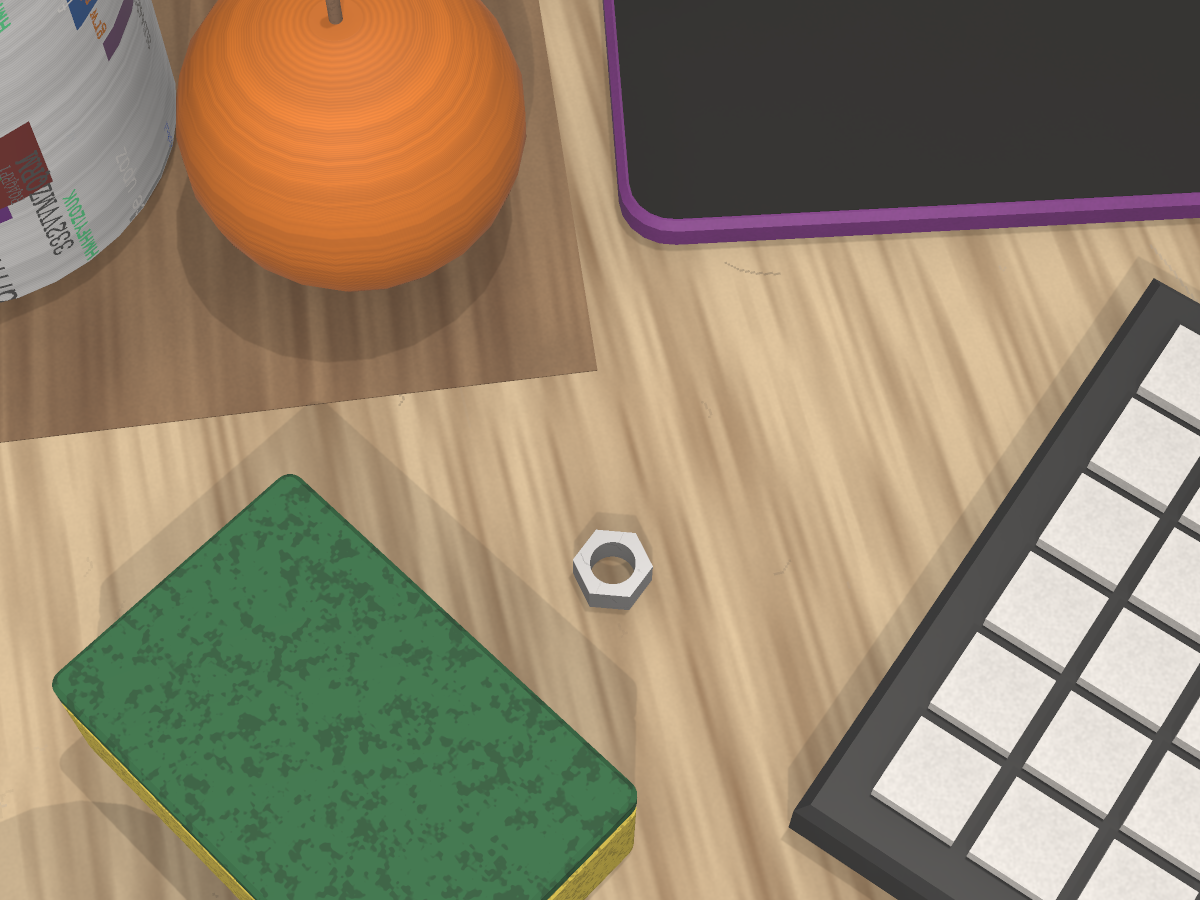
The distance from the nut at (612, 548) to the sponge at (340, 727) is 6.9 centimetres.
The range from the camera to the nut at (612, 548) is 39.9 centimetres.
The range from the camera to the sponge at (340, 727) is 35.4 centimetres.
